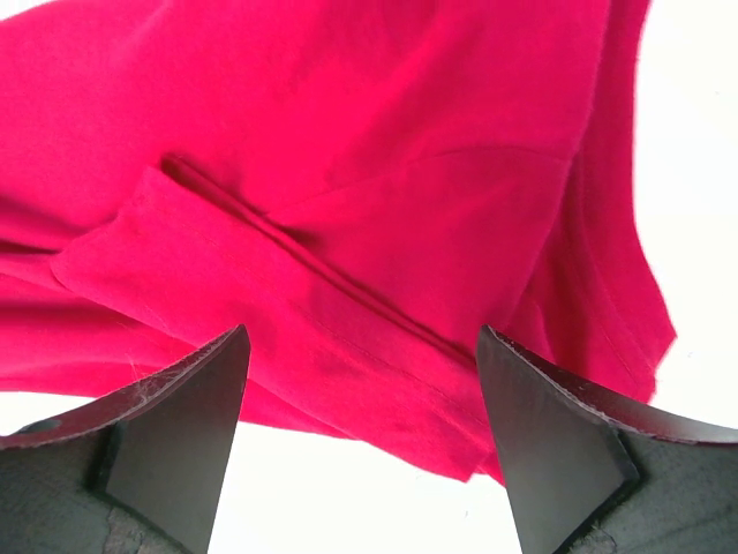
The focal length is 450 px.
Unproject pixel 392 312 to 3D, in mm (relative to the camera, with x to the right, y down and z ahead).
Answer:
(10, 13, 177)

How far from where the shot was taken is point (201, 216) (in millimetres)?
183

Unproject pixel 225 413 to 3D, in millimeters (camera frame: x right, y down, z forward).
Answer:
(-39, 38, 125)

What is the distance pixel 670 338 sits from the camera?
0.156m

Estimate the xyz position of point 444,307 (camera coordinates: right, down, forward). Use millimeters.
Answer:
(30, 11, 172)

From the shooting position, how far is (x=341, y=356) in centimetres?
18.2

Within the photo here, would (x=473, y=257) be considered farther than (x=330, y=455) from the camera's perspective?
No

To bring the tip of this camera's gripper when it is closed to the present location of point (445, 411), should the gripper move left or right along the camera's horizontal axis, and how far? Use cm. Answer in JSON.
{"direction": "right", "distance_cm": 3.3}

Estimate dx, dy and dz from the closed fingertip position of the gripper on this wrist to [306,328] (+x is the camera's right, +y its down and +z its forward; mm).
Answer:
(-23, 0, 34)

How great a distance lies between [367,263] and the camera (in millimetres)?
176

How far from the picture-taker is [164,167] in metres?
0.183

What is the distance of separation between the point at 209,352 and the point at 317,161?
84mm

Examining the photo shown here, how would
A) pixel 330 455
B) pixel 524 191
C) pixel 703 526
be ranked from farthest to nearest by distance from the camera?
1. pixel 330 455
2. pixel 524 191
3. pixel 703 526

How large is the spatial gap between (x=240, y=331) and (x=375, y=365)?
59 mm

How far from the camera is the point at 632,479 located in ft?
0.206

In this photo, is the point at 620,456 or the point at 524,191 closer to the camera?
the point at 620,456

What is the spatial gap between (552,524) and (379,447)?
107 millimetres

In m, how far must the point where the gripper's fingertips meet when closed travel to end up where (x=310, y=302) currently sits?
0.039

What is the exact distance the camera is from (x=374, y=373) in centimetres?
18.1

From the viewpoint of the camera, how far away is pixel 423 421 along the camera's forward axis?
0.181 m

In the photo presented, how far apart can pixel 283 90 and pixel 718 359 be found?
7.08 inches

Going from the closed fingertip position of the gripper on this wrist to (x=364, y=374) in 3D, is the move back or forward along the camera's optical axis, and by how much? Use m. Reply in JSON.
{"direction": "forward", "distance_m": 0.033}

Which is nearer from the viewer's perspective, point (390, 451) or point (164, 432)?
point (164, 432)

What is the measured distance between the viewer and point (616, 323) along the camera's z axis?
157 mm

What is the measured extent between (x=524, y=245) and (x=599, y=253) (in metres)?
0.025

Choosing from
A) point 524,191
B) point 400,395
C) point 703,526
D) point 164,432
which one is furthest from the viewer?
point 400,395

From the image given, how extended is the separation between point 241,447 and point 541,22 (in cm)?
21.5
